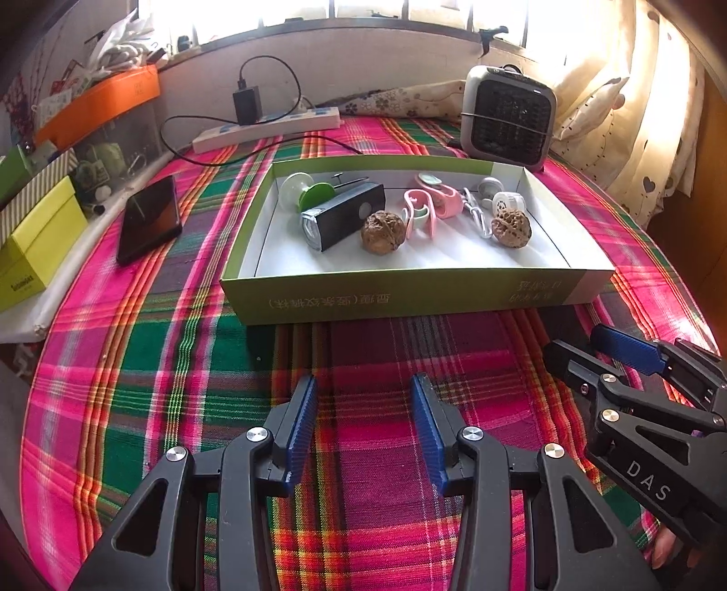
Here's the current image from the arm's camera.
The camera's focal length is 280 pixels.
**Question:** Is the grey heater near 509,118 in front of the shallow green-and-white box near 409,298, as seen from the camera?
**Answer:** Nope

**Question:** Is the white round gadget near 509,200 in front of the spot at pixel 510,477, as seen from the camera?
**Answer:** Nope

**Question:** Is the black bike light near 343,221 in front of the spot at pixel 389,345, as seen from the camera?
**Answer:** Nope

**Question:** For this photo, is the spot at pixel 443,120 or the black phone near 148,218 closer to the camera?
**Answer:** black phone near 148,218

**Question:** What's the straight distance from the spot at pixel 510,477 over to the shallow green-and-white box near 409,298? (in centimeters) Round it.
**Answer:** 10

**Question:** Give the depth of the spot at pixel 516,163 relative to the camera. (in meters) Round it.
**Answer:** 0.28

